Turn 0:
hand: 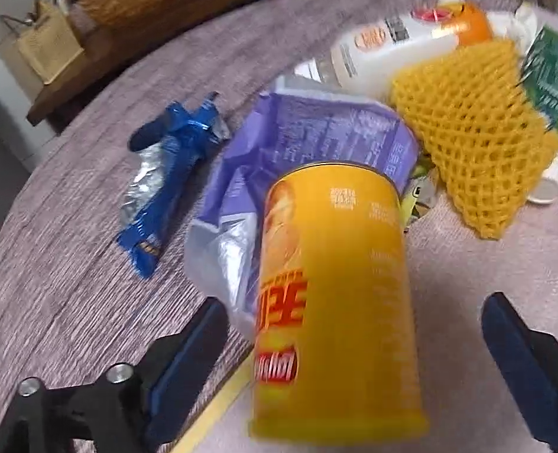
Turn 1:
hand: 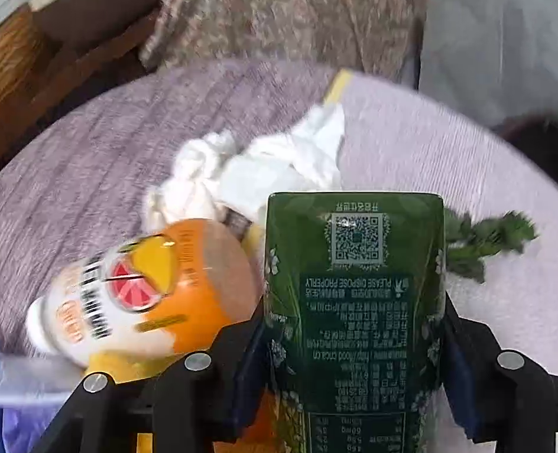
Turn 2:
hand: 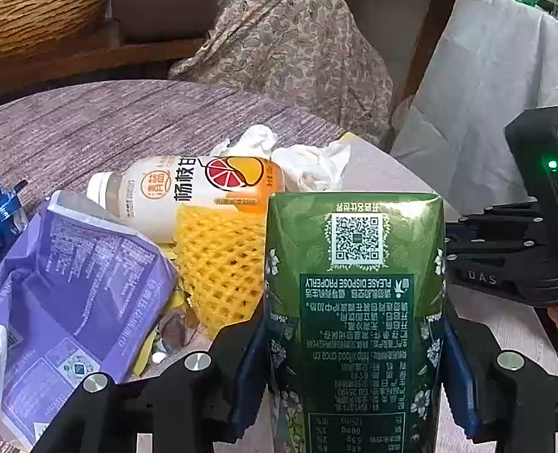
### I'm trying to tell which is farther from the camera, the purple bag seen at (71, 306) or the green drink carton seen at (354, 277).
The purple bag

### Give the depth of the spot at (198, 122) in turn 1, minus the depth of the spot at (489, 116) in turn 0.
154 mm

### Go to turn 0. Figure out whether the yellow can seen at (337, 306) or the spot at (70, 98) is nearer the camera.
The yellow can seen at (337, 306)

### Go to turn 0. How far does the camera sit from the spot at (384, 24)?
~209 mm

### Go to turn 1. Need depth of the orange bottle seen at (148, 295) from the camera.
~151 mm

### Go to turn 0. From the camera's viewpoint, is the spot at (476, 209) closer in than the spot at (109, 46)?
Yes

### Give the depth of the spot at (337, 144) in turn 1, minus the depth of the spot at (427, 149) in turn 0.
51 mm

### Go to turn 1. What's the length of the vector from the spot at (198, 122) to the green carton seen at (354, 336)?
~257 mm

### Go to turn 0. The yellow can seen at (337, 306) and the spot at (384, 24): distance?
~192 mm

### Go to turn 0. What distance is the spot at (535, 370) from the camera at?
~63 mm

